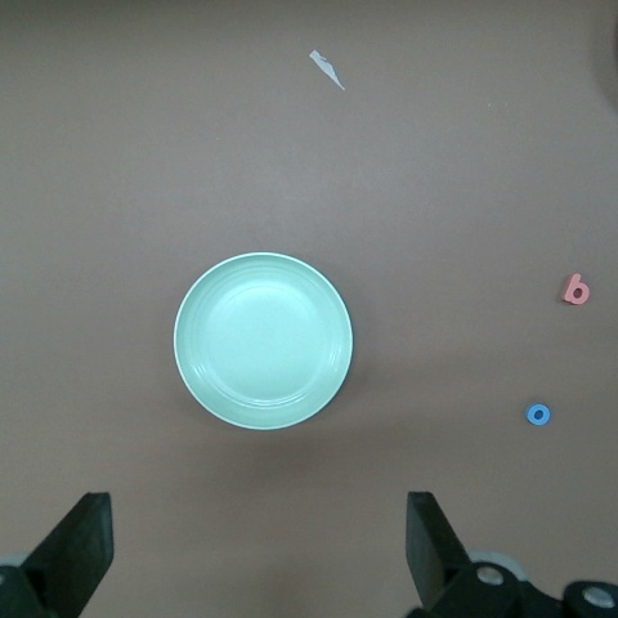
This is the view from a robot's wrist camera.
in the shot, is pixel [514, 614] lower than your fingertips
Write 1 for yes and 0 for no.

1

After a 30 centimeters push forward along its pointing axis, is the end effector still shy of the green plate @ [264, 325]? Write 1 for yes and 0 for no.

1

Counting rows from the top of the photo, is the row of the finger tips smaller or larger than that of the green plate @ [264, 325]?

larger

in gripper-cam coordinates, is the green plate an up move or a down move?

up

